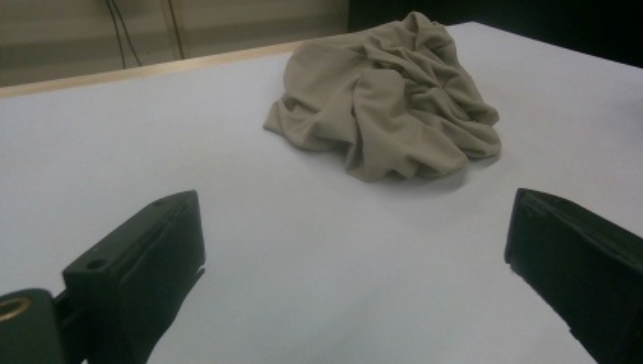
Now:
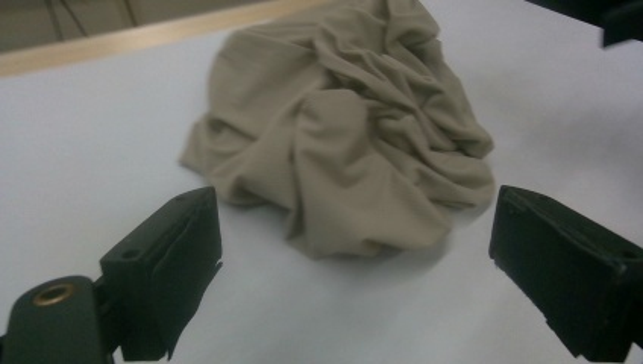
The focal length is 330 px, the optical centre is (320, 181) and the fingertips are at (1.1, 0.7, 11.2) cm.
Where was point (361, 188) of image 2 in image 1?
[401, 133]
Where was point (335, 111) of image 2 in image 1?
[383, 81]
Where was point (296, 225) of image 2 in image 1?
[355, 158]
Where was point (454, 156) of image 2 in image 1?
[469, 121]
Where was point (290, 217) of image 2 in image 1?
[351, 150]
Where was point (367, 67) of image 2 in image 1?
[404, 58]
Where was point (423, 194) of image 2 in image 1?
[447, 137]
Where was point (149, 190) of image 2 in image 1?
[244, 142]
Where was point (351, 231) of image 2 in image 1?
[396, 153]
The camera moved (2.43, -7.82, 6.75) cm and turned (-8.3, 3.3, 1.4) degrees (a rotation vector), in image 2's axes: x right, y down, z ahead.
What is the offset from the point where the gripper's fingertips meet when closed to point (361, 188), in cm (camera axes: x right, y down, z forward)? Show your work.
Match in image 1: (401, 133)
Lens distortion: small
With the camera's turn undone = (401, 133) rotated by (8.3, -3.3, -1.4) degrees = (382, 82)
Shift in y = 82 - 188 = -106 px
Pixels from centre = 82 - 181 = -99 px
Depth = (focal length · move down - pixels from centre · move ahead) / shift = (330 · (-7.82) - (-99) · 6.75) / (-106) = (-2580.6 - (-668.25)) / (-106) = -1912.35 / (-106) = 18.0 cm
Right of the camera = (x - centre x) · depth / focal length = (361 - 320) · 18.0 / 330 = 2.2 cm
Down from the camera = (y - centre y) · depth / focal length = (188 - 181) · 18.0 / 330 = 0.4 cm
Offset = (right, down, depth) - fingertips = (2.2, 0.4, 18.0) - (1.1, 0.7, 11.2) = (1.1, -0.3, 6.8) cm
Would the fingertips close on that exact spot? no
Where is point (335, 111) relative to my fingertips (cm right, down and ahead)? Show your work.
Match in image 1: (383, 81)
Lens distortion: small
With the camera's turn undone = (383, 81) rotated by (8.3, -3.3, -1.4) degrees = (363, 26)
Shift in y = 26 - 111 = -85 px
Pixels from centre = 26 - 181 = -155 px
Depth = (focal length · move down - pixels from centre · move ahead) / shift = (330 · (-7.82) - (-155) · 6.75) / (-85) = (-2580.6 - (-1046.25)) / (-85) = -1534.35 / (-85) = 18.1 cm
Right of the camera = (x - centre x) · depth / focal length = (335 - 320) · 18.1 / 330 = 0.8 cm
Down from the camera = (y - centre y) · depth / focal length = (111 - 181) · 18.1 / 330 = -3.8 cm
Offset = (right, down, depth) - fingertips = (0.8, -3.8, 18.1) - (1.1, 0.7, 11.2) = (-0.3, -4.5, 6.9) cm
Would the fingertips close on that exact spot? no
